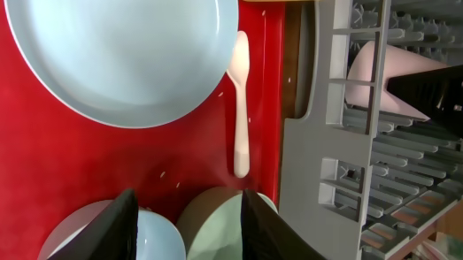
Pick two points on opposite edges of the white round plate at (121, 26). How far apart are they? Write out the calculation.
Actual span ≈ 17.7 cm
Edges: (12, 34), (235, 34)
Span in the image = 235 - 12 = 223 px
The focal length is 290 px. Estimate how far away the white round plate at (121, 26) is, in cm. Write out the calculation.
Distance from the camera = focal length · actual span / span in the image = 290 · 17.7 / 223 = 23.0 cm
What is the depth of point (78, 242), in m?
0.06
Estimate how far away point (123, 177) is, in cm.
24.8
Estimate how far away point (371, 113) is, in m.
0.28
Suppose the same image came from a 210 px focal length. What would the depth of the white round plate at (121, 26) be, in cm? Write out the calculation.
Distance from the camera = focal length · actual span / span in the image = 210 · 17.7 / 223 = 16.7 cm
